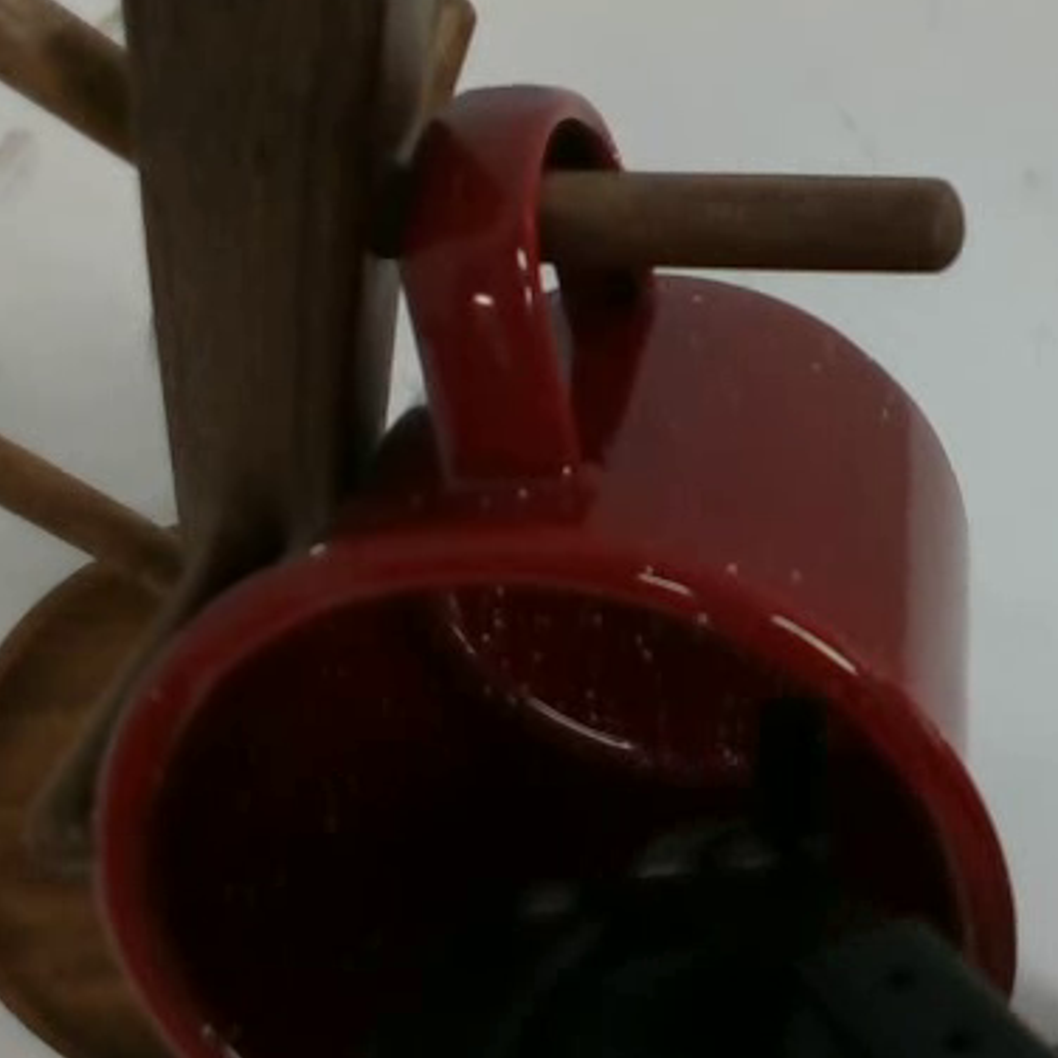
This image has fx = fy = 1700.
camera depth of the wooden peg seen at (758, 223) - 16.9 cm
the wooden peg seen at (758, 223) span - 4.3 cm
